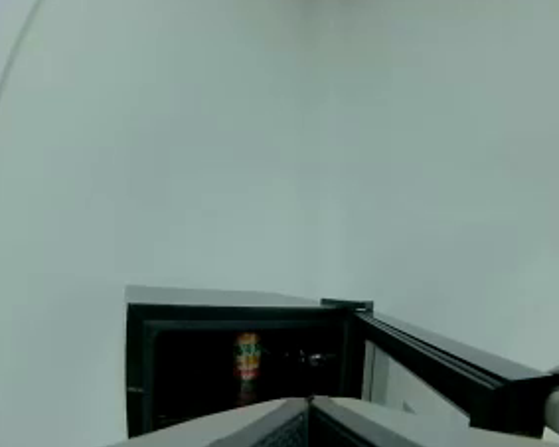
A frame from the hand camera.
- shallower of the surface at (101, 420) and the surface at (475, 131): The surface at (101, 420).
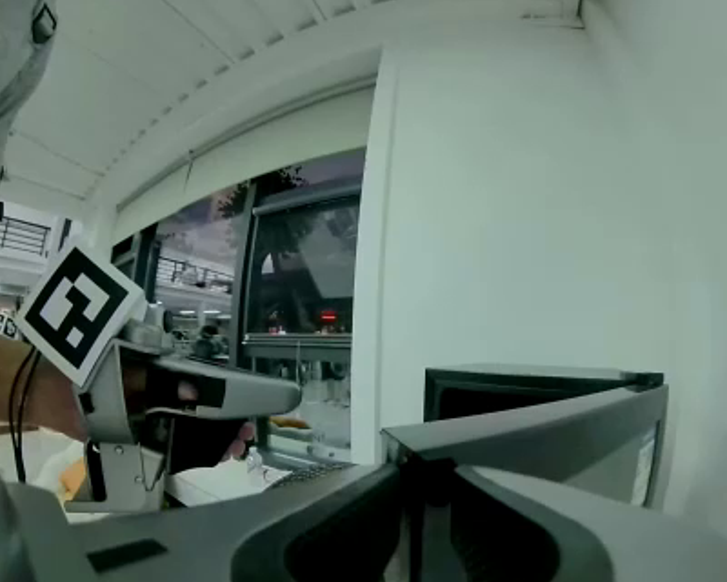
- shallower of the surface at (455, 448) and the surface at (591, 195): The surface at (455, 448).
